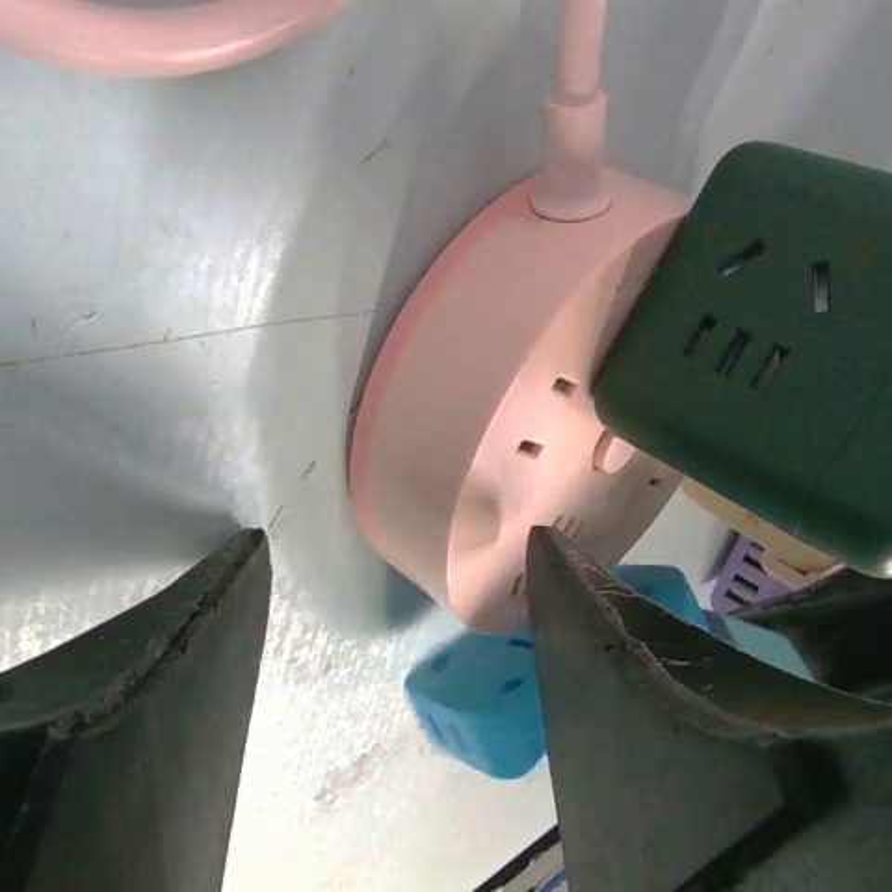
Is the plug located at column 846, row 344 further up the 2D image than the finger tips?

yes

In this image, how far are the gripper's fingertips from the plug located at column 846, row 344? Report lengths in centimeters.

8.2

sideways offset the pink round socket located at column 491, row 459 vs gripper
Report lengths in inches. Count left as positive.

-0.7

